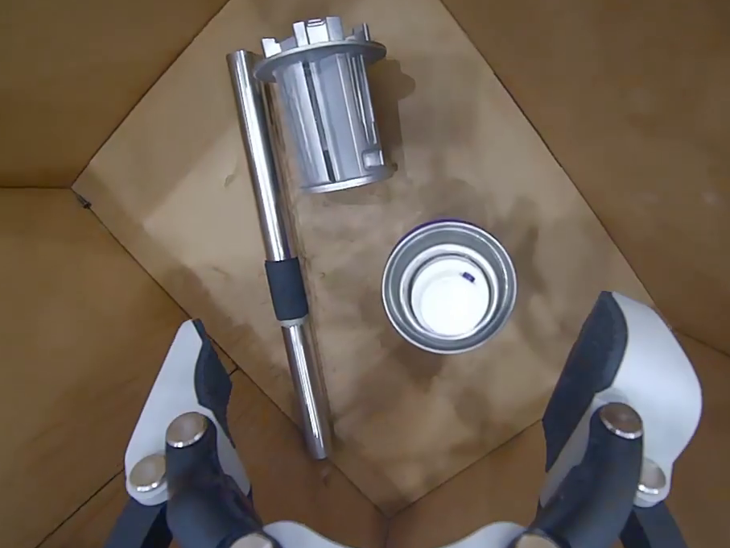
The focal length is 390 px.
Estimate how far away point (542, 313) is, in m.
0.228
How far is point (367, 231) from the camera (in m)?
0.218
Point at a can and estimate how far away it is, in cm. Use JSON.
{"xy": [451, 280], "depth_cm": 11.7}
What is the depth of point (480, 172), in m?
0.209
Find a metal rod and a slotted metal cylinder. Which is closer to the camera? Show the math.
Metal rod: at (286, 276), depth ≈ 20.9 cm
Slotted metal cylinder: at (318, 72), depth ≈ 15.3 cm
Comparison: 15.3 < 20.9
Closer to the camera: slotted metal cylinder
